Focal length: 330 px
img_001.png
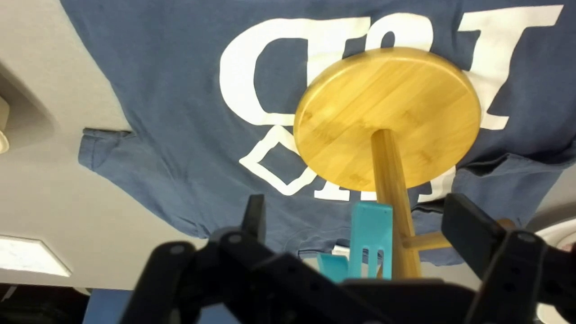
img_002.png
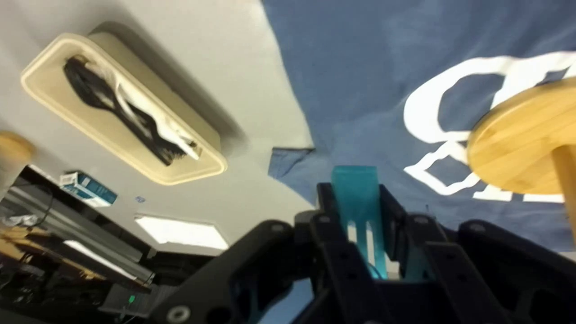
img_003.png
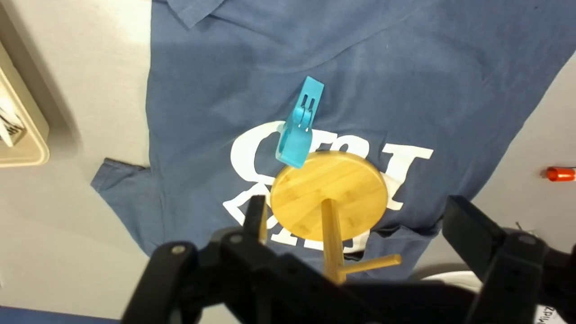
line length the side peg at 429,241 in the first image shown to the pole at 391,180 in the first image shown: 6.8 cm.
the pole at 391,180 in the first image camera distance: 24.2 cm.
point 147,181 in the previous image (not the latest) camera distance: 61.3 cm.
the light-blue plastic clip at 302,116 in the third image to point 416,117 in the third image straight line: 14.4 cm.
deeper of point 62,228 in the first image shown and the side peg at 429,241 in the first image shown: Point 62,228 in the first image shown.
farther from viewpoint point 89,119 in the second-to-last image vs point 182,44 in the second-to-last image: Point 89,119 in the second-to-last image.
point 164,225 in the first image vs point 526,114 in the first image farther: Point 164,225 in the first image.
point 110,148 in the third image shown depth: 43.6 cm.
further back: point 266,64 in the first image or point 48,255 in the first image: Point 48,255 in the first image.
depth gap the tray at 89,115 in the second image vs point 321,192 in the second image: 28.6 cm.
